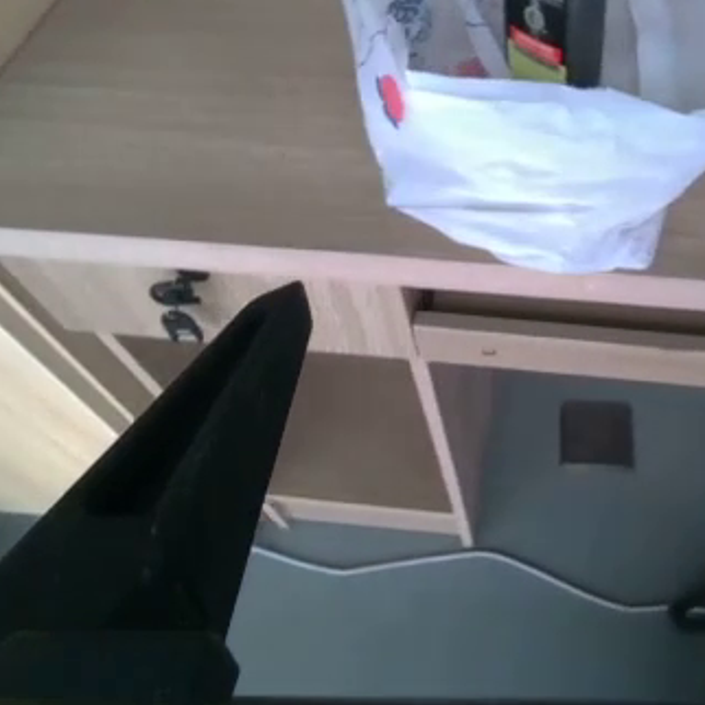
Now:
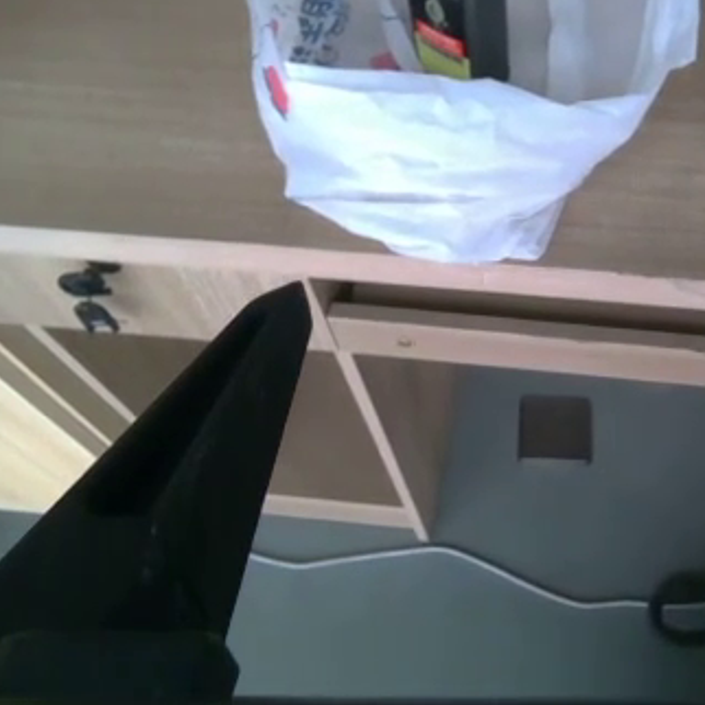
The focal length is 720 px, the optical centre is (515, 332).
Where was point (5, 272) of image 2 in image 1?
[89, 281]
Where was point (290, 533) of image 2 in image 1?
[335, 539]
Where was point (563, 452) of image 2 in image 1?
[605, 457]
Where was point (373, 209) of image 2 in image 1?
[484, 218]
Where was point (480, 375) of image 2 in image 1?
[519, 380]
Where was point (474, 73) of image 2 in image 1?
[574, 81]
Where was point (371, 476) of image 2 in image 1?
[424, 483]
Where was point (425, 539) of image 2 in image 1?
[470, 544]
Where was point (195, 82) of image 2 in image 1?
[280, 88]
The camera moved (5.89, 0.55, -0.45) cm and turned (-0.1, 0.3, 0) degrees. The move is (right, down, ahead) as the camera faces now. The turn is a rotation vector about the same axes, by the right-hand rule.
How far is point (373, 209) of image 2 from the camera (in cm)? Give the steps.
Same point in image 1: (484, 218)
Lens distortion: small
With the camera's turn undone = (484, 218) rotated by (0.1, -0.3, 0) degrees = (480, 217)
Disparity in x = 480 - 373 = 107 px
Pixels from centre = 480 - 515 = -35 px
Depth = (focal length * move right - pixels from centre * move ahead) / disparity = (720 * 5.89 - (-35) * (-0.45)) / 107 = (4240.8 - 15.75) / 107 = 4225.05 / 107 = 39.5 cm
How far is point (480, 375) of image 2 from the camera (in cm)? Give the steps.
Same point in image 1: (519, 380)
Lens distortion: small
With the camera's turn undone = (519, 380) rotated by (0.1, -0.3, 0) degrees = (515, 379)
Disparity in x = 515 - 480 = 35 px
Pixels from centre = 515 - 515 = 0 px
Depth = (focal length * move right - pixels from centre * move ahead) / disparity = (720 * 5.89 - 0 * (-0.45)) / 35 = (4240.8 - 0) / 35 = 4240.8 / 35 = 121.2 cm
